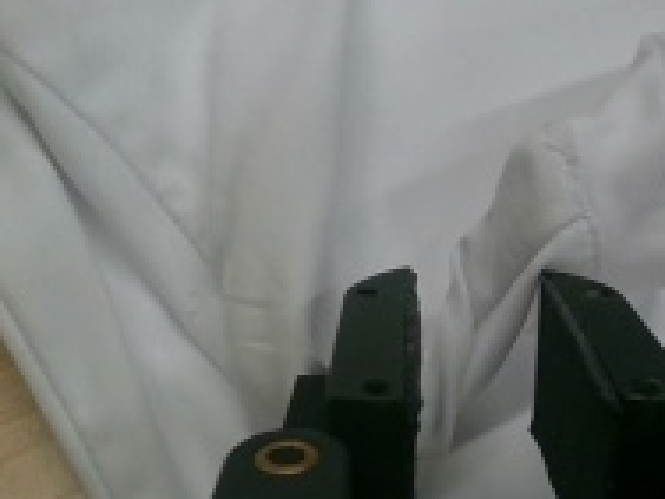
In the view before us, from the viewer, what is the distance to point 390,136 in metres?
0.143

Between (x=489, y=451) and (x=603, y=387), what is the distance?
0.031 m

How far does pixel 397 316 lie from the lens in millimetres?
88

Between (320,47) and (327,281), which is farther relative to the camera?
(320,47)

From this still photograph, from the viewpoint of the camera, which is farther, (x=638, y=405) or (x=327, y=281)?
(x=327, y=281)

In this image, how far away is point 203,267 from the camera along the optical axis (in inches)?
4.58

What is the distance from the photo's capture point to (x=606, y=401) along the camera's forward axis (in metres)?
0.070

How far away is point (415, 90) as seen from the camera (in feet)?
0.504

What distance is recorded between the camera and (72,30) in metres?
0.146

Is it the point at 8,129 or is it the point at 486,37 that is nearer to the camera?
the point at 8,129

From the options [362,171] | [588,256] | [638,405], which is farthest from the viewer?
[362,171]

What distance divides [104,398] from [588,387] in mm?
74

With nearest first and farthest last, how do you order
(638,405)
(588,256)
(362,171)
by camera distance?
(638,405)
(588,256)
(362,171)

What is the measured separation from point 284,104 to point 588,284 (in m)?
0.064

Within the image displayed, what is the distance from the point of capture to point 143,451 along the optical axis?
113mm

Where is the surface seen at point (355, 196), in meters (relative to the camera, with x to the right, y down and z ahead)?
(0.004, -0.009, 0.130)

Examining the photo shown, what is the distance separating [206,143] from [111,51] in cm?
3.0

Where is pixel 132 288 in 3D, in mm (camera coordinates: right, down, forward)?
(-32, 6, 128)

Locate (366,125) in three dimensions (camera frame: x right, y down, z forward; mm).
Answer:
(7, -23, 143)

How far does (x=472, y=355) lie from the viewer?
0.329ft

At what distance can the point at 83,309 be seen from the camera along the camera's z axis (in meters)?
0.125
